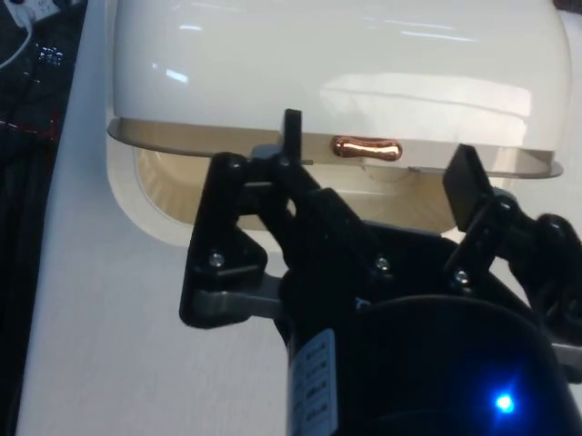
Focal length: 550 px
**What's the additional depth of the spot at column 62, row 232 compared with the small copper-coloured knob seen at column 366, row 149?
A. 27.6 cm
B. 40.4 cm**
A.

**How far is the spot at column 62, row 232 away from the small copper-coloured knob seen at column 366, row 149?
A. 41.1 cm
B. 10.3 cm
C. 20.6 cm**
A.

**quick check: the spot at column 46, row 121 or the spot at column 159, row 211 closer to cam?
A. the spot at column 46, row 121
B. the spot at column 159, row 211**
B.

